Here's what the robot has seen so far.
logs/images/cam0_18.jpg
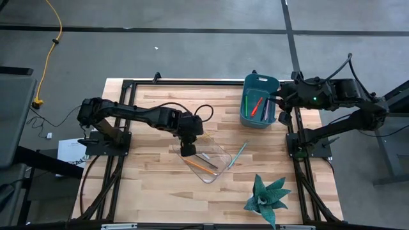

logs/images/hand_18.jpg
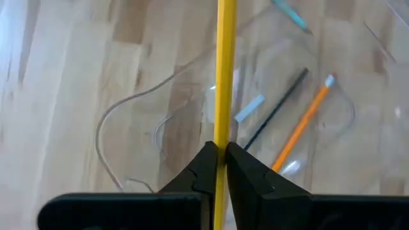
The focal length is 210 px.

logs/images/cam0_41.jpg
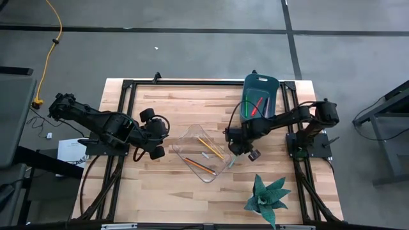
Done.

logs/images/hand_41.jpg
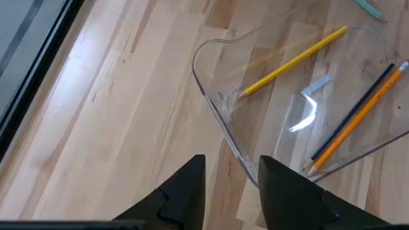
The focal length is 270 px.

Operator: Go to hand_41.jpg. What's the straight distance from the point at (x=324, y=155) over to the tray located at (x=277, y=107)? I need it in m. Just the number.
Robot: 0.082
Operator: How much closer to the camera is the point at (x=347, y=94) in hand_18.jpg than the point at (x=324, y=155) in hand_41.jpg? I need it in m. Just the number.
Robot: 0.057
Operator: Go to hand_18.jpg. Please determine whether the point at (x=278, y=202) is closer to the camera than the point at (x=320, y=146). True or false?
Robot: true
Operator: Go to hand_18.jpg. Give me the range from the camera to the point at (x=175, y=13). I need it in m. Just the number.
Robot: 0.264
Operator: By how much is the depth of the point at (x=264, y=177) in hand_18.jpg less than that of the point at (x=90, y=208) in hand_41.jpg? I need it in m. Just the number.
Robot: 0.292
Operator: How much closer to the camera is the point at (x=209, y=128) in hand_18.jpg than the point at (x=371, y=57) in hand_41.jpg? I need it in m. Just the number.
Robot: 0.093
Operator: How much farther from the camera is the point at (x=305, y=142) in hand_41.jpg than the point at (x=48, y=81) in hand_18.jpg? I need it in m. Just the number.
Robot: 0.077
